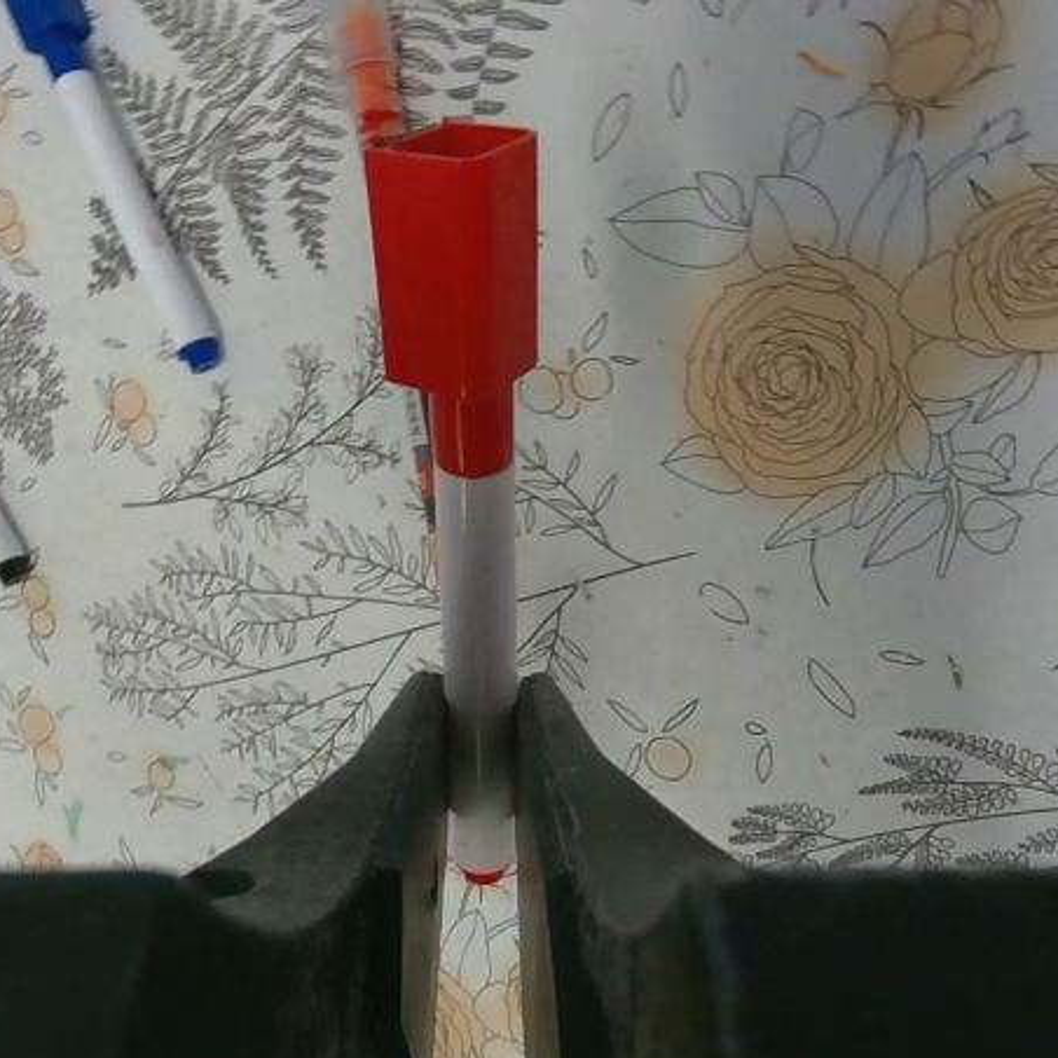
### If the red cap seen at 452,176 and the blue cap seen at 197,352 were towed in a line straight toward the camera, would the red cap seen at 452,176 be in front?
yes

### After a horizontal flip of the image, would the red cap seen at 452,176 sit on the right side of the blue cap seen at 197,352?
no

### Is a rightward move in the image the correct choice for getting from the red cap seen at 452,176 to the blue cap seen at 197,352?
no

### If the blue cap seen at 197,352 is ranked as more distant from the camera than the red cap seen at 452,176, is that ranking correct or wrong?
correct

